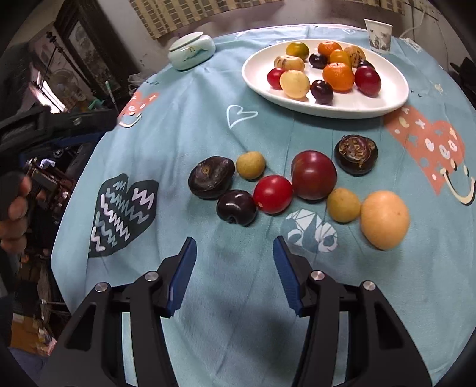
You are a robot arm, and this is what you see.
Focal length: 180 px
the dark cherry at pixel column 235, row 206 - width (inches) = 1.3
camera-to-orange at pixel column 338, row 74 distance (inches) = 6.5
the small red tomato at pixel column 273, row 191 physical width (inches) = 1.2
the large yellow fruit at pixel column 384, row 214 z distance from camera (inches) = 3.7
